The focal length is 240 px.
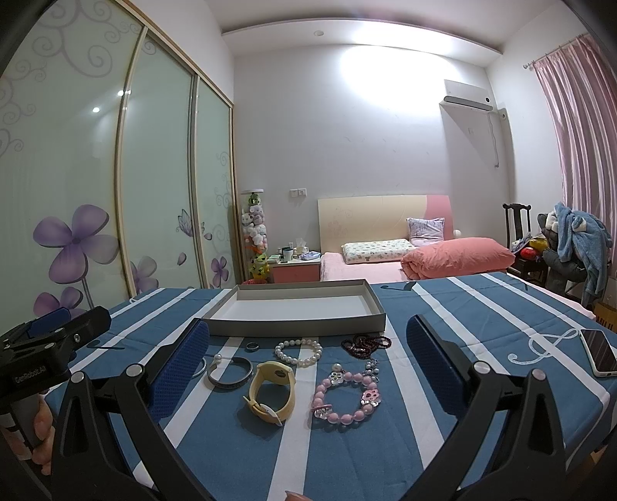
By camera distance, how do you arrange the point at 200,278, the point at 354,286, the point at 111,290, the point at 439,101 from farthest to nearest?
the point at 439,101, the point at 200,278, the point at 111,290, the point at 354,286

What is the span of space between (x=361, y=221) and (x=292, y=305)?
194.8cm

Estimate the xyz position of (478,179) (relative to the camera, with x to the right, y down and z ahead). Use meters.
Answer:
(2.039, -0.847, 2.222)

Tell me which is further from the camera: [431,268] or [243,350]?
[431,268]

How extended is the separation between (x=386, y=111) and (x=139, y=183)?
2.43 meters

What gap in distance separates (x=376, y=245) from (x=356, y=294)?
1.68 meters

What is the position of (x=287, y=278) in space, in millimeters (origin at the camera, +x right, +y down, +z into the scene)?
(-197, 262, 2202)

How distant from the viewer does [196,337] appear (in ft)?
0.31

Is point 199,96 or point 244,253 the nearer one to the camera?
point 199,96

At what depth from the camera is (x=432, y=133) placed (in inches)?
86.54

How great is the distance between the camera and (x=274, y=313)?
1.584 ft

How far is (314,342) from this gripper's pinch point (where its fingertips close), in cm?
24.5

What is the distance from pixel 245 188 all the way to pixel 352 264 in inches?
54.19

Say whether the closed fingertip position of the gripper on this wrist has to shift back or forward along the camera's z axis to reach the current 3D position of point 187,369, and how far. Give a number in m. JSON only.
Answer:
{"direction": "back", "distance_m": 0.048}

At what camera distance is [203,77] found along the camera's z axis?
59.35 inches

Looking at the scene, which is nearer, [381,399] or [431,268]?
[381,399]

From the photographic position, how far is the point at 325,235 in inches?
93.92

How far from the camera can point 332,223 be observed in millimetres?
2368

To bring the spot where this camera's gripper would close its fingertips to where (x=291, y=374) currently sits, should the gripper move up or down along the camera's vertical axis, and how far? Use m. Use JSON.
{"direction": "down", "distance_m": 0.104}

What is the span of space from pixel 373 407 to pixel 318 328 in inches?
7.17

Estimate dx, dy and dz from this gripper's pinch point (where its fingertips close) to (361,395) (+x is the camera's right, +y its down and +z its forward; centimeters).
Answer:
(6.0, 13.1, 10.3)

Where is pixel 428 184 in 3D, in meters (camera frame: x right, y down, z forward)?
(1.309, -0.716, 2.290)

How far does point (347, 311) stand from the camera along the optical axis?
46.6cm

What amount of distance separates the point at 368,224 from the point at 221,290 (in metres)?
1.93

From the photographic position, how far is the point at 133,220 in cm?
99.1

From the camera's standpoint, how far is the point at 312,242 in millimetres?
2475

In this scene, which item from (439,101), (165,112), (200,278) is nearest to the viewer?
(165,112)
